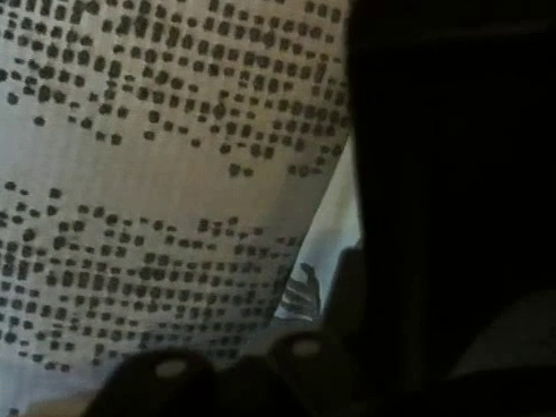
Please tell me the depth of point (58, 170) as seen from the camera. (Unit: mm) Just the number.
378
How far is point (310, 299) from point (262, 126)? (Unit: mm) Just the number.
95
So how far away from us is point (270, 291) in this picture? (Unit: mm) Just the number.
419
